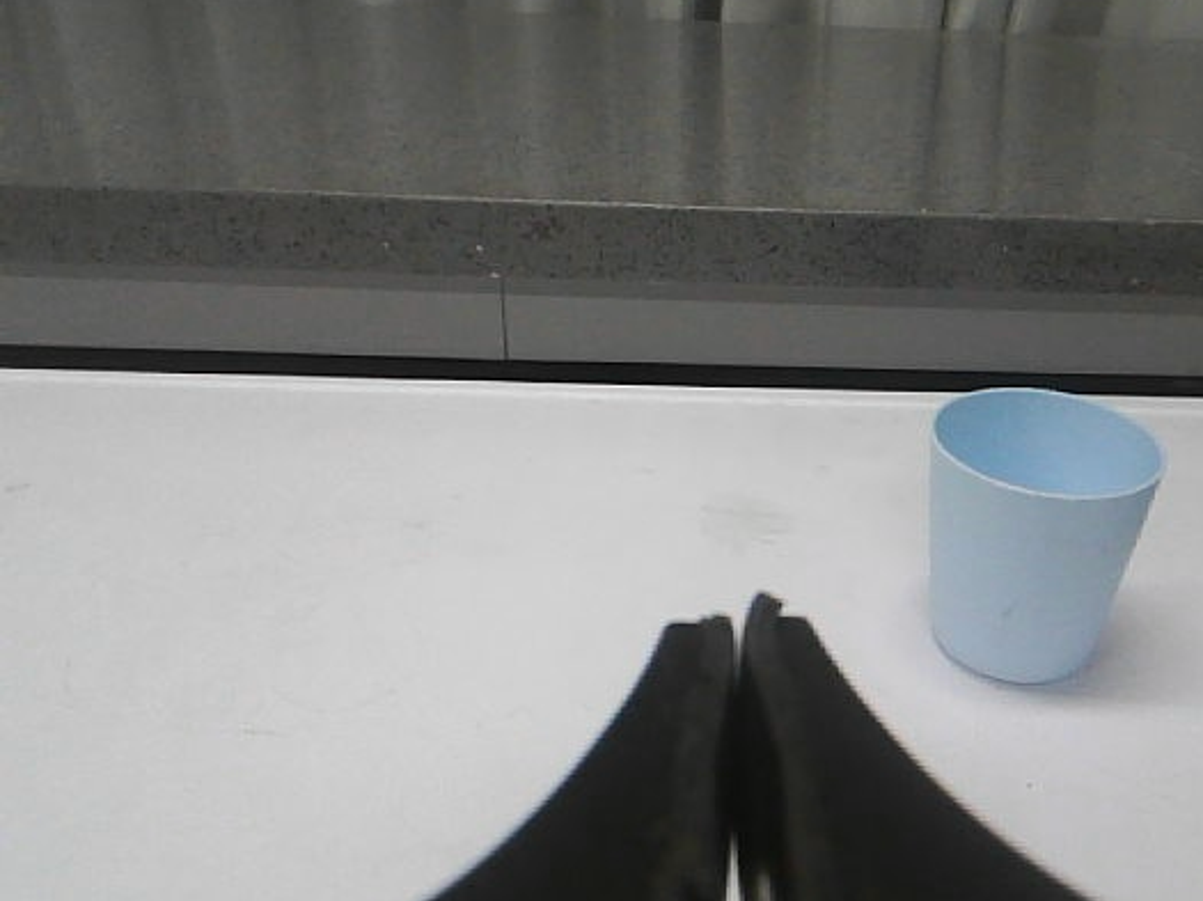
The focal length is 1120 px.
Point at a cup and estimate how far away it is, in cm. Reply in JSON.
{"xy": [1041, 533], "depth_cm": 34.8}
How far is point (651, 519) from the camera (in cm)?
46.9
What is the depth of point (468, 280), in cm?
56.8
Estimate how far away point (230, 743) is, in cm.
34.6
